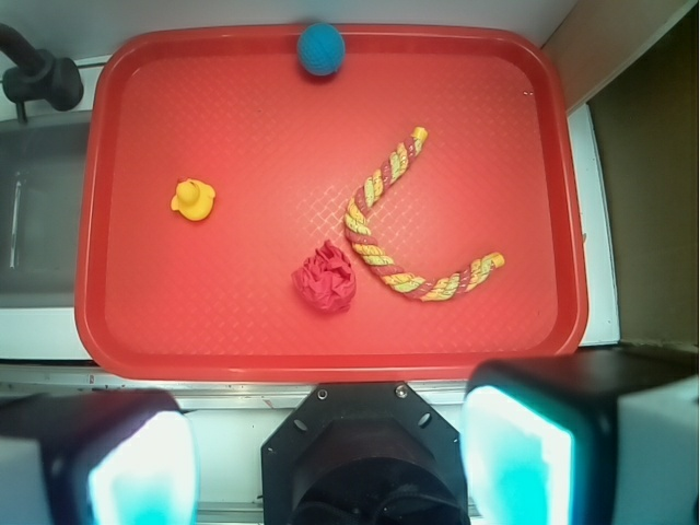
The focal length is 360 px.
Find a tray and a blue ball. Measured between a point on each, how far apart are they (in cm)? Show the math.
Tray: at (219, 327), depth ~ 29.7 cm
Blue ball: at (321, 47), depth ~ 30.2 cm
Gap across the image ~ 25.3 cm
Depth gap = 30.2 - 29.7 = 0.5 cm
Distance = sqrt(gap across the image**2 + depth gap**2) = sqrt(25.3**2 + 0.5**2) = 25.3 cm
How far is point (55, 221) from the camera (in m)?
0.32
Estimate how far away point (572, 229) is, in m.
0.30
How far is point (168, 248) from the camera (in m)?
0.30
